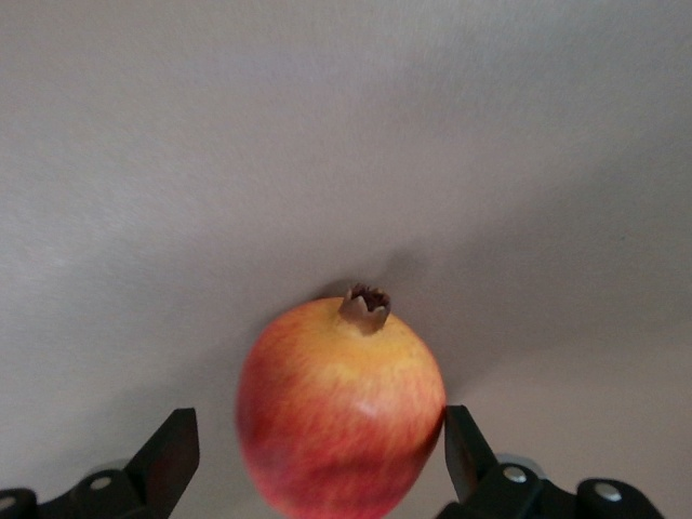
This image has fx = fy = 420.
in-plane offset from the tool axis to the red fruit (m): right by 0.01, up by 0.02
